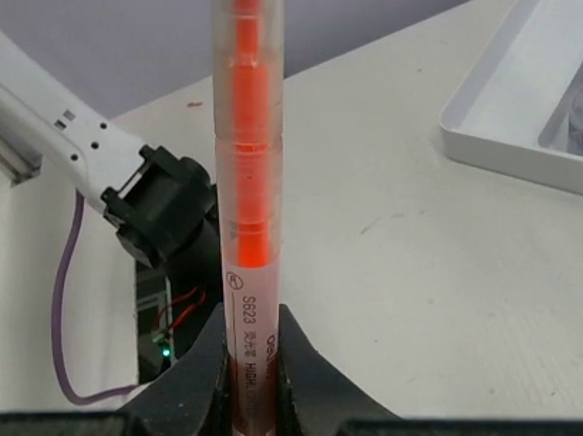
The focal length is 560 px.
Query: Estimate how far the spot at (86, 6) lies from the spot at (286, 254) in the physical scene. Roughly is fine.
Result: roughly 37 cm
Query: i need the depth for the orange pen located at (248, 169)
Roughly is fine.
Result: roughly 8 cm
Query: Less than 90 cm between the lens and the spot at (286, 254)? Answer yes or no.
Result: yes
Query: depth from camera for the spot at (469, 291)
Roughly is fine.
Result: roughly 46 cm
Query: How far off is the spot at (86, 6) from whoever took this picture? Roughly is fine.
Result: roughly 63 cm
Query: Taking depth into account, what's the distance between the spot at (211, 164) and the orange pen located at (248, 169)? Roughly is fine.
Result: roughly 57 cm
